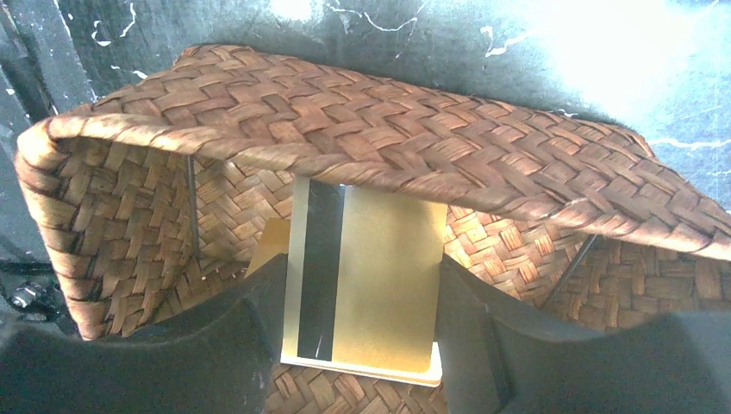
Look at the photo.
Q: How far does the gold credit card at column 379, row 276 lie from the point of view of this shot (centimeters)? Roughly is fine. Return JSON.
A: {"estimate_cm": 13}
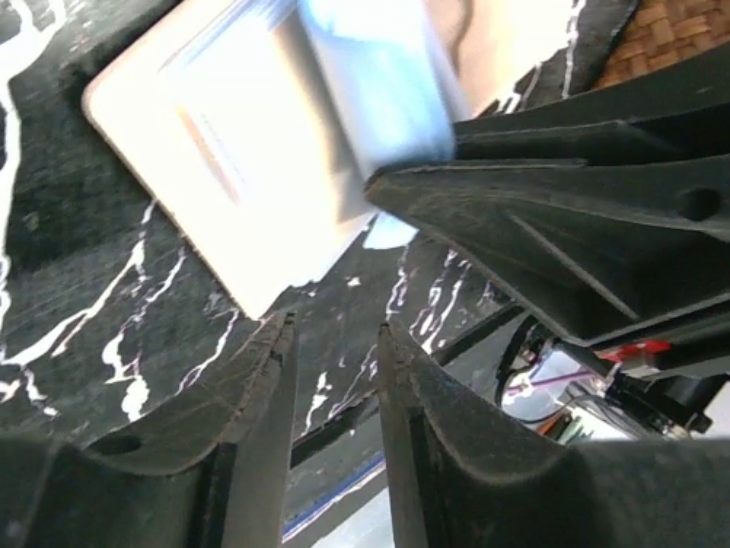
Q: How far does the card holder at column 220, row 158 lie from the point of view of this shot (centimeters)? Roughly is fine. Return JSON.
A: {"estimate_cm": 16}
